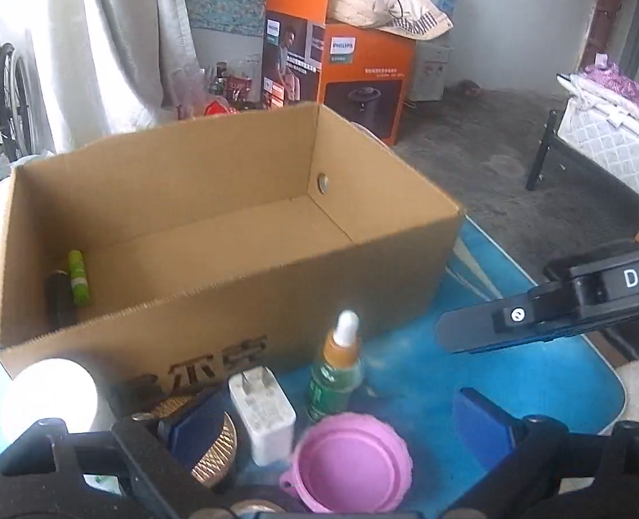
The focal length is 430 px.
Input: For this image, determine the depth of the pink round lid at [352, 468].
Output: 222 millimetres
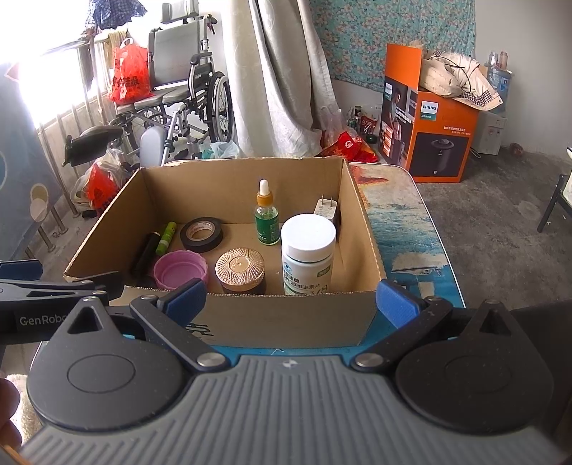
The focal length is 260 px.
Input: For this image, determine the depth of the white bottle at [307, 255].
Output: 258 millimetres
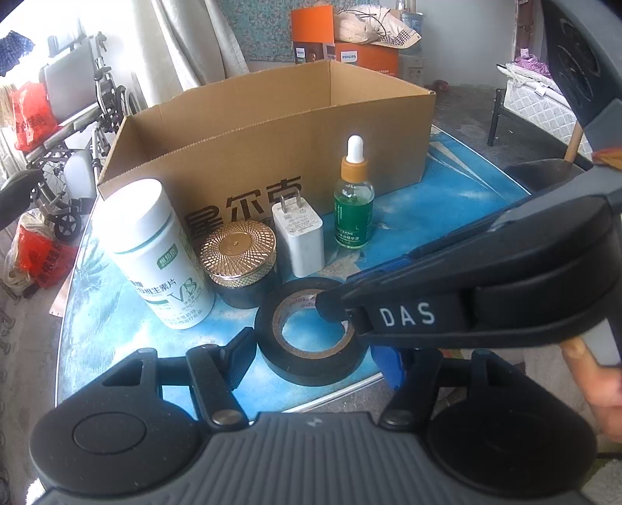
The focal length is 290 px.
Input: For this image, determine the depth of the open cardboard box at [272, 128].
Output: 201 millimetres
